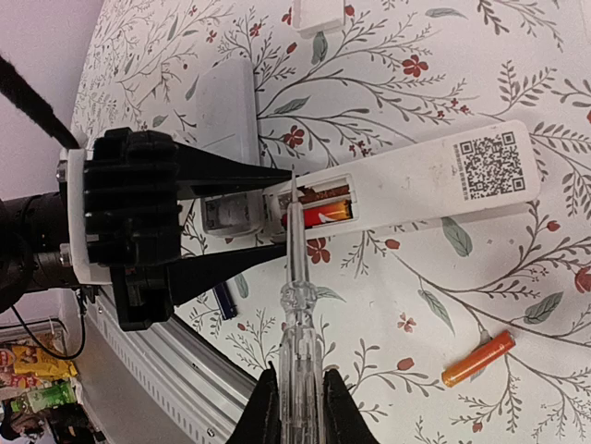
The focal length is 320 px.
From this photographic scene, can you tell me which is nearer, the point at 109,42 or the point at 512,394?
the point at 512,394

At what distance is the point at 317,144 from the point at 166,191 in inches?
5.30

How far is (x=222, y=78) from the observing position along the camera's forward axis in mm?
214

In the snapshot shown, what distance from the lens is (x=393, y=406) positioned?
0.164m

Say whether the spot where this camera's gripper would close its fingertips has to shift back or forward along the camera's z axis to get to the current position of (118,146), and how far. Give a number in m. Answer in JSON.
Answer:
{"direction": "back", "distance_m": 0.022}

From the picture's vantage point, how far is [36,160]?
0.508 meters

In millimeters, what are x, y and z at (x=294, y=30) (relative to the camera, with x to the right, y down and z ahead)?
(-2, -136, 198)

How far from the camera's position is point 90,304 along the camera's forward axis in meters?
0.451

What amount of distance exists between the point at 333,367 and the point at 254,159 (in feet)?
0.480

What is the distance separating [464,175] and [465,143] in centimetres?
1.4

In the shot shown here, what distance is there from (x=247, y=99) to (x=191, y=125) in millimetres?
82

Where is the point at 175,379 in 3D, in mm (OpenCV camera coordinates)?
(-132, 173, 296)

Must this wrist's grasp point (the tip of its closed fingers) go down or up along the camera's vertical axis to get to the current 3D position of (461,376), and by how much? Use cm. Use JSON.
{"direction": "down", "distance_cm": 2.9}

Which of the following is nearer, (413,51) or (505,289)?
(505,289)

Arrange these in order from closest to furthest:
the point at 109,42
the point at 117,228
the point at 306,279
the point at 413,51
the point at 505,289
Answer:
the point at 117,228, the point at 306,279, the point at 505,289, the point at 413,51, the point at 109,42

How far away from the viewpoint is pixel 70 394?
2.076 feet

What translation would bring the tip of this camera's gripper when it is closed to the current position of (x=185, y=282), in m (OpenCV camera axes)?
(-0.055, -0.023, 0.049)

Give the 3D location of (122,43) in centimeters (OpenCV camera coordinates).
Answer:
(-26.5, -26.7, 37.6)

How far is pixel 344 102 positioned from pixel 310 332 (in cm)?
13.7

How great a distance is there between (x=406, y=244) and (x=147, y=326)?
0.138 meters

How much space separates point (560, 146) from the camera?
11.1 cm

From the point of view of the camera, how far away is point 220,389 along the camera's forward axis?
0.835ft

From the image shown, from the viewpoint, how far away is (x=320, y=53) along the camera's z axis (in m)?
0.186

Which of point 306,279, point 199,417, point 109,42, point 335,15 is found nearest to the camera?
point 306,279

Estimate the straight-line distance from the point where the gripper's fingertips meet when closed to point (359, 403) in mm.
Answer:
113

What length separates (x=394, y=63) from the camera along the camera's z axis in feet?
0.520

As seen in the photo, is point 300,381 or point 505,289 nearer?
point 300,381
